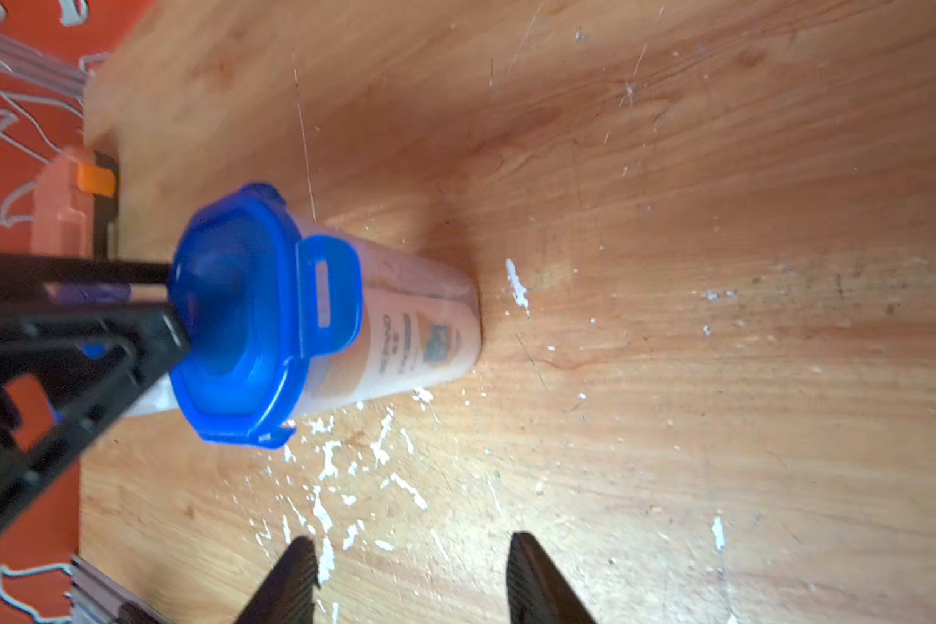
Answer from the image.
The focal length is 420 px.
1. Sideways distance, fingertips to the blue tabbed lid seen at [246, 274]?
58 mm to the left.
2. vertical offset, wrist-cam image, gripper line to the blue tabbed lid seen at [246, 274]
37 mm up.
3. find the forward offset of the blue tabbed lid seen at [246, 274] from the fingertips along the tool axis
Roughly 71 mm.
